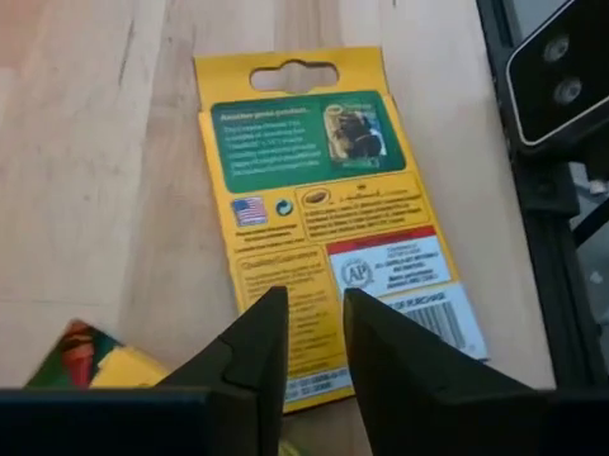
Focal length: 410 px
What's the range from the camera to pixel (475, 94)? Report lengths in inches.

~7.2 inches

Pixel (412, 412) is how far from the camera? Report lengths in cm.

~6.5 centimeters

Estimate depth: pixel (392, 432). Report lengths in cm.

~7.4 centimeters

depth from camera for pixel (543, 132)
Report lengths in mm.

~151 millimeters

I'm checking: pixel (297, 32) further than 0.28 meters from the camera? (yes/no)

no

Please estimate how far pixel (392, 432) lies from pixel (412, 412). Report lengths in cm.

~1.2 centimeters

